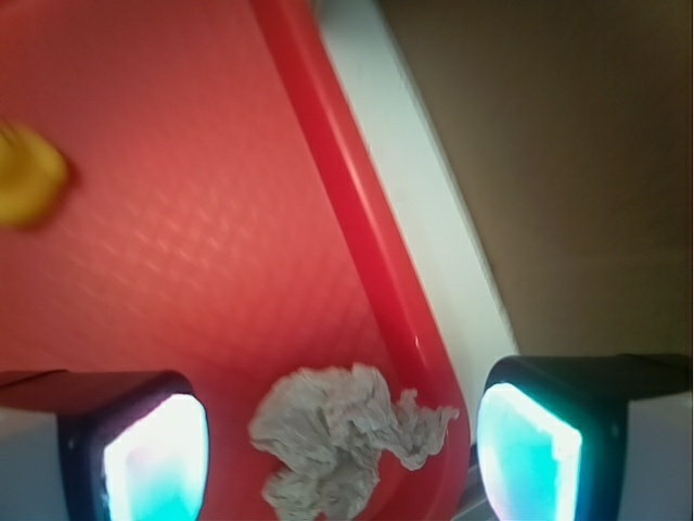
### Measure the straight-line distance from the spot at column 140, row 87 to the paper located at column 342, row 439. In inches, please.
5.8 inches

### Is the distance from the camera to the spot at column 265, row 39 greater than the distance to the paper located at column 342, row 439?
yes

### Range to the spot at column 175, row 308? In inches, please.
5.0 inches

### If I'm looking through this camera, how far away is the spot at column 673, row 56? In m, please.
0.077 meters

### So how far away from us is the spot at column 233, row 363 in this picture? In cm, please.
13.0 centimeters

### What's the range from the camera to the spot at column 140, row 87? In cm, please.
13.2 centimeters

